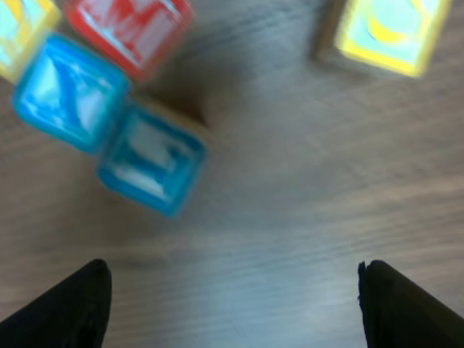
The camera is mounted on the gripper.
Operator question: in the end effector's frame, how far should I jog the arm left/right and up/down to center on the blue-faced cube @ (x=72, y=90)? It's 0.052 metres left and 0.042 metres up.
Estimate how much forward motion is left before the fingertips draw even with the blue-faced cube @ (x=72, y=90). 0.040 metres along the approach axis.
